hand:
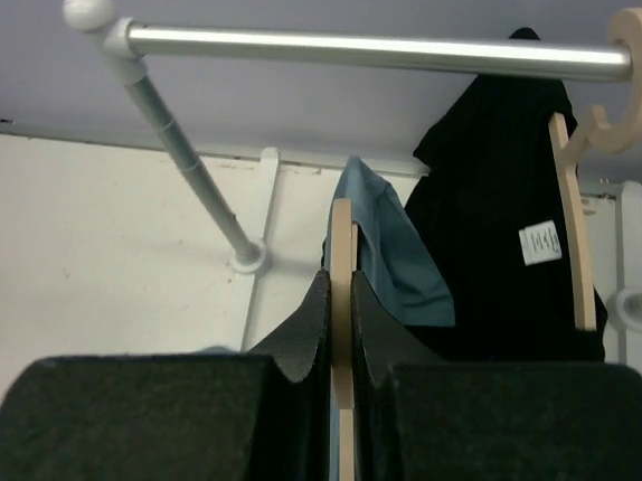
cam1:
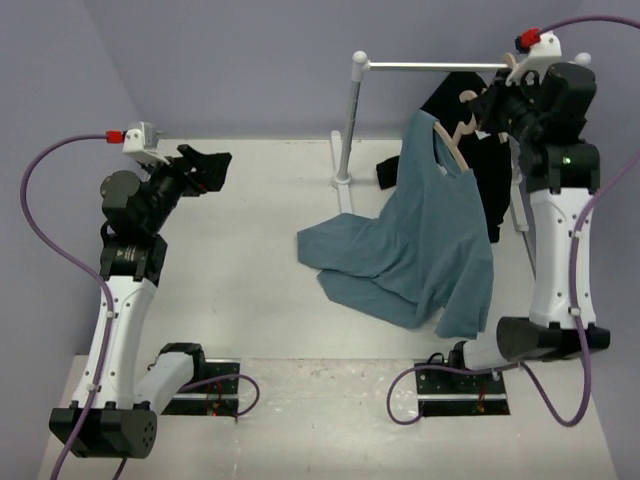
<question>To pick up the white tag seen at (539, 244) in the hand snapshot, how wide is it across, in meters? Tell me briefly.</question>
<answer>Probably around 0.031 m.</answer>
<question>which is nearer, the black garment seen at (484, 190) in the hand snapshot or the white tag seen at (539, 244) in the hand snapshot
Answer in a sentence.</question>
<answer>It's the white tag.</answer>
